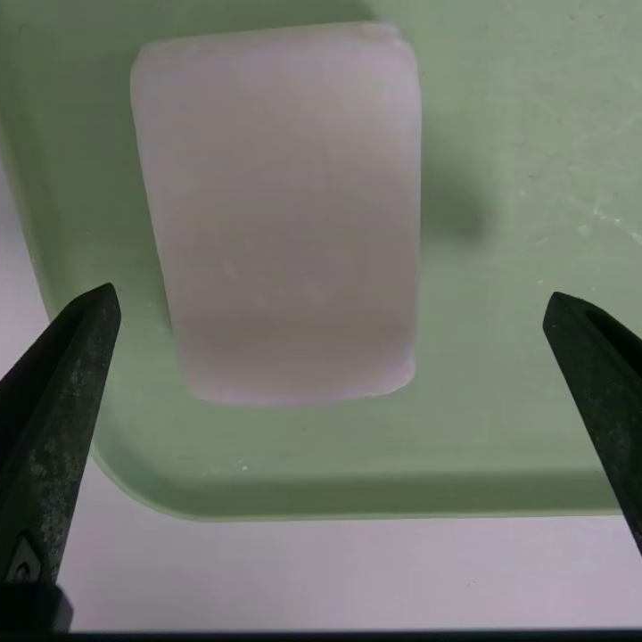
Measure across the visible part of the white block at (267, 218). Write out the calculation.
Actual size ≈ 5.8 cm
Opposite edges: (154, 229), (418, 205)
Size in pixels = √((418 - 154)² + (229 - 205)²) = 265 px
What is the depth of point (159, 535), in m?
0.211
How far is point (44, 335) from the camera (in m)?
0.101
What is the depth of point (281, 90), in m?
0.113
